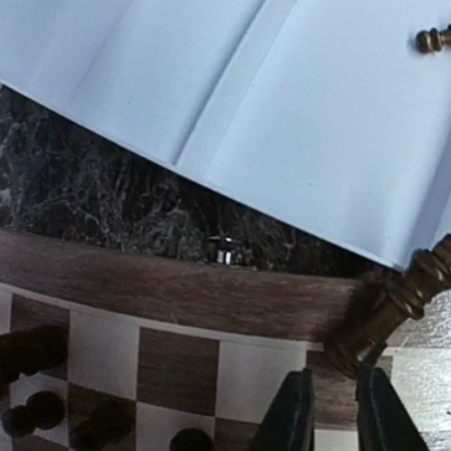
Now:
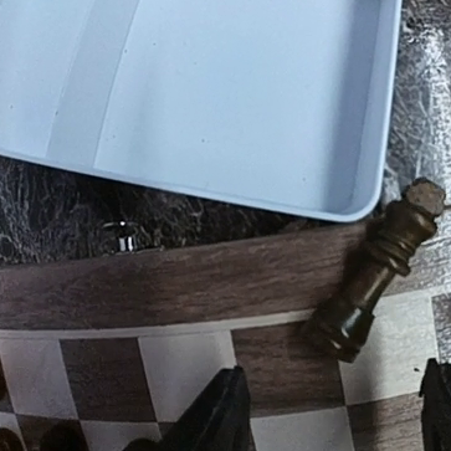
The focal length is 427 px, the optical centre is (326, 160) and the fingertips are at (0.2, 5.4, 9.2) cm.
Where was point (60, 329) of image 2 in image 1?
[143, 317]
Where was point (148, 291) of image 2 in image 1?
[242, 303]
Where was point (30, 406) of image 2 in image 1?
[87, 379]
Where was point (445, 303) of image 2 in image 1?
out of view
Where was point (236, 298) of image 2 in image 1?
[319, 325]
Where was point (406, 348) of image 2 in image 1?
[445, 394]
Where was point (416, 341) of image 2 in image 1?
out of view
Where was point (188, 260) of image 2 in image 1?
[286, 285]
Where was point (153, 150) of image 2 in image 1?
[259, 180]
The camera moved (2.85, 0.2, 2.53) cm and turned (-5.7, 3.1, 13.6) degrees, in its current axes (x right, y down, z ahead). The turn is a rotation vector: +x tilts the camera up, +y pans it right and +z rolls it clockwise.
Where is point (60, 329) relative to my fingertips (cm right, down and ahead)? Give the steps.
Same point in image 1: (143, 317)
Lens distortion: too large to triangulate
Estimated depth ≈ 11.5 cm
Right of the camera ≈ -8.8 cm
Down from the camera ≈ 5.6 cm
From the fingertips = (right, down, depth) - fingertips = (-8.8, 5.6, 11.5) - (0.2, 5.4, 9.2) = (-9.0, 0.2, 2.3) cm
Is that point where the fingertips would close? no
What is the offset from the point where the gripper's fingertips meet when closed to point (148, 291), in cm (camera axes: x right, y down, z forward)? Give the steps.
Same point in image 1: (242, 303)
Lens distortion: too large to triangulate
Estimated depth ≈ 11.9 cm
Right of the camera ≈ -5.4 cm
Down from the camera ≈ 4.0 cm
From the fingertips = (right, down, depth) - fingertips = (-5.4, 4.0, 11.9) - (0.2, 5.4, 9.2) = (-5.6, -1.4, 2.7) cm
Is that point where the fingertips would close? no
